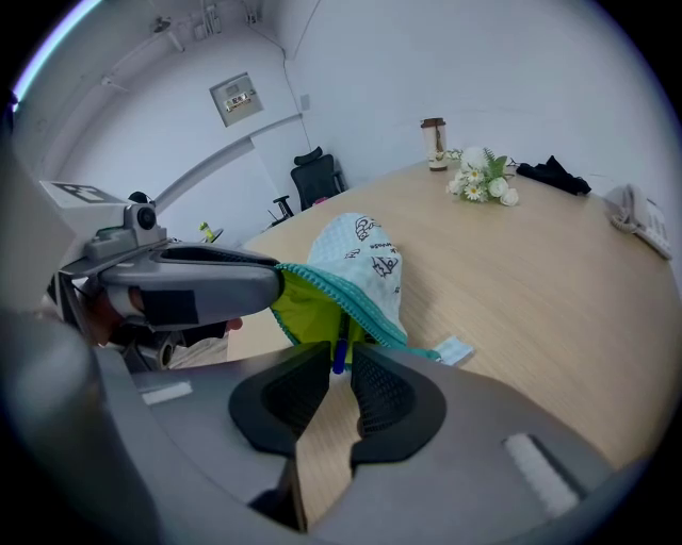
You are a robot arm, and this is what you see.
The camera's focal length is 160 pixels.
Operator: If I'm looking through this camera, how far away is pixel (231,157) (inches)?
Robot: About 61.9 in
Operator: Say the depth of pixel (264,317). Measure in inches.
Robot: About 9.1 in
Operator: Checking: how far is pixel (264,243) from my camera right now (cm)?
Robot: About 47.6 cm
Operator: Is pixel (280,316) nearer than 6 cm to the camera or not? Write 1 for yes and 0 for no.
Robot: 0
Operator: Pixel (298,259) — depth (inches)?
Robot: About 13.0 in
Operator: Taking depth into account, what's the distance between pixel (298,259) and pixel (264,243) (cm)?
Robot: About 21.8 cm
